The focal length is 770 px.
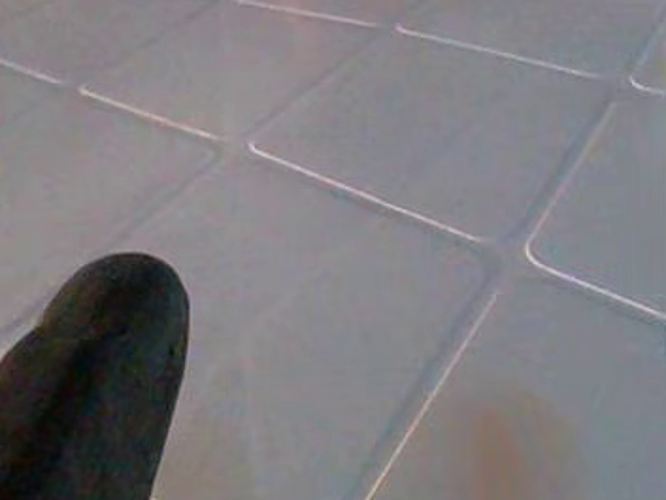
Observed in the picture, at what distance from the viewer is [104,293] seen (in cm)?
8.8

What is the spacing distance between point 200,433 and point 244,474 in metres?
0.016

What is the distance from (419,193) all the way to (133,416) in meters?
0.155

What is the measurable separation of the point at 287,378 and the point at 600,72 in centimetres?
17.1

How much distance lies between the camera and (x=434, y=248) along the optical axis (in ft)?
0.669

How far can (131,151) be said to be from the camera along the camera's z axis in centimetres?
27.1

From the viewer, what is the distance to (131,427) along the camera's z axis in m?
0.082

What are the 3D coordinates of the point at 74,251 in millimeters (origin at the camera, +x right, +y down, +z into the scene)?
(-74, 1, 226)

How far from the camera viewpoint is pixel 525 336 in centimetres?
17.3

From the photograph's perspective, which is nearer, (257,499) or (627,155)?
(257,499)

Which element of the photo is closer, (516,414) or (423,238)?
(516,414)

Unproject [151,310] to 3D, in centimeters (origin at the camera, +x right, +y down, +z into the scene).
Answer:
(-2.1, 0.7, 8.9)

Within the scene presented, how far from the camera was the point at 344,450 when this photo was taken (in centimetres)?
15.5

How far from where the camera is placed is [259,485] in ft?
0.495

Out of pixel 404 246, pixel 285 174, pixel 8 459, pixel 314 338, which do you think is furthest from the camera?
pixel 285 174

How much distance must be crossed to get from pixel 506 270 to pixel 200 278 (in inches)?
3.17

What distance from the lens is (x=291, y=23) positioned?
350mm

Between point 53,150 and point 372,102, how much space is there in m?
0.115

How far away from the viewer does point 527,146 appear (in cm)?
23.8

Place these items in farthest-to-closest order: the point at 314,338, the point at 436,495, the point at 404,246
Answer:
1. the point at 404,246
2. the point at 314,338
3. the point at 436,495

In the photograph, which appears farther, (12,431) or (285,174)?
(285,174)

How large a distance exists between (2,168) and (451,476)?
0.202m

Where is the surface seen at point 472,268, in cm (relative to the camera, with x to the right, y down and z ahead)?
(3.6, 0.5, 19.4)
